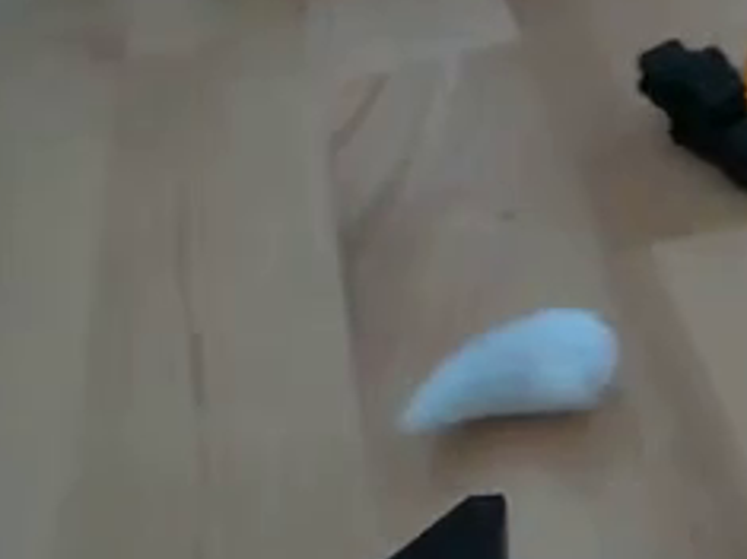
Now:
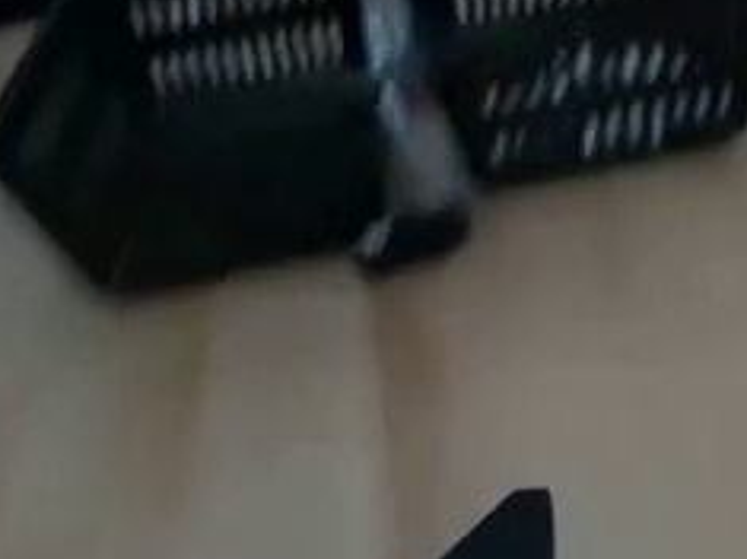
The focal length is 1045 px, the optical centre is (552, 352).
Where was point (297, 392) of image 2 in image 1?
out of view
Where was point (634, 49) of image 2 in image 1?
out of view
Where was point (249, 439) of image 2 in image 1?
out of view
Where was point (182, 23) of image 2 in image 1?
out of view
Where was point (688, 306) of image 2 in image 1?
out of view
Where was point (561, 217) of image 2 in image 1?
out of view
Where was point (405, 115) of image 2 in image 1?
out of view
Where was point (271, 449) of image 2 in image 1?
out of view
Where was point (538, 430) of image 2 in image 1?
out of view
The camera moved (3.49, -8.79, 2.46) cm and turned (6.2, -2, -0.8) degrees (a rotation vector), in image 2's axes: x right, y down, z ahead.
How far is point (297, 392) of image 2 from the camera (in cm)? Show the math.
Same point in image 1: out of view, so can't triangulate
Depth ≈ 26.3 cm
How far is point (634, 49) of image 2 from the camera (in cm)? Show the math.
Same point in image 1: out of view, so can't triangulate
Depth ≈ 29.4 cm
